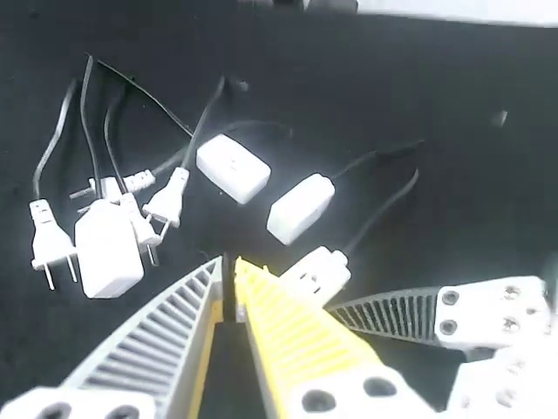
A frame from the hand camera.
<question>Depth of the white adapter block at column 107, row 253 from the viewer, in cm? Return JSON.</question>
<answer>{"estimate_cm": 21.3}</answer>
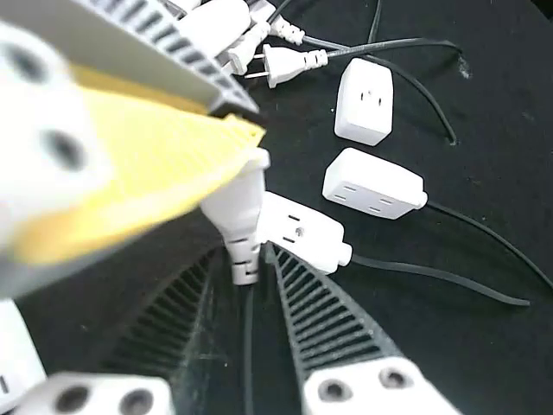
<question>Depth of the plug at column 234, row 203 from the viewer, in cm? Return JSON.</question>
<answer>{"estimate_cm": 11.4}</answer>
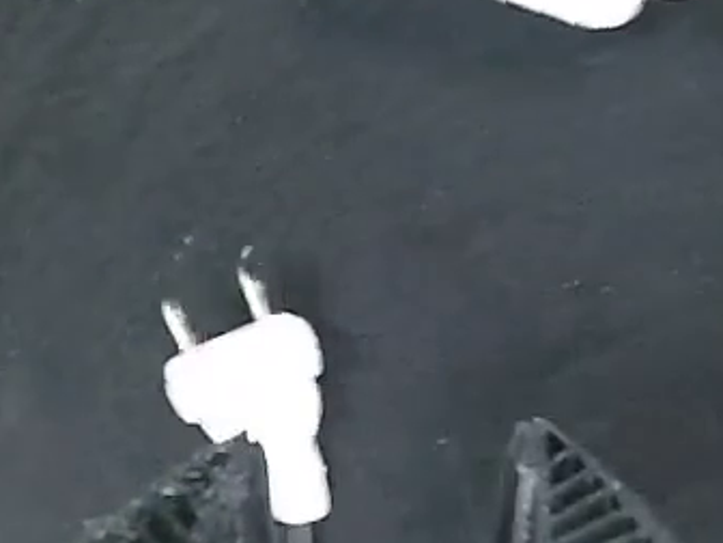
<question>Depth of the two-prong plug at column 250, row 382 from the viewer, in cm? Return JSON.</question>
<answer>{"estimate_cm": 15.6}</answer>
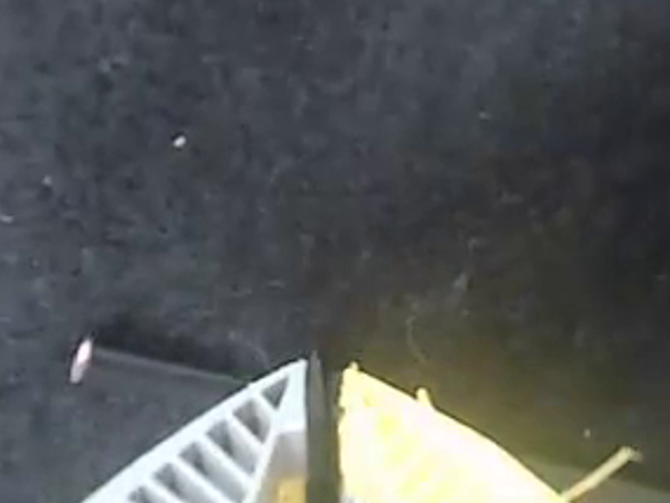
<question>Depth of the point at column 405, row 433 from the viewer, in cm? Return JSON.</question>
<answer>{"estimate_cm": 10.6}</answer>
